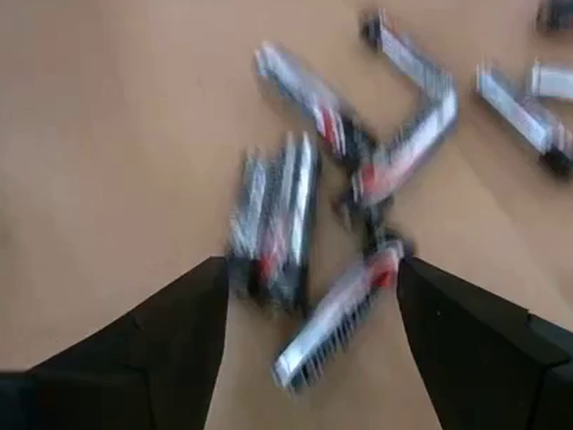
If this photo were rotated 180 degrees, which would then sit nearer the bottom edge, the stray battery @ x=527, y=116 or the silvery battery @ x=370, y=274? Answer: the stray battery
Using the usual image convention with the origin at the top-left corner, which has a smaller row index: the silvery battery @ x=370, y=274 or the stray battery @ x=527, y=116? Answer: the stray battery
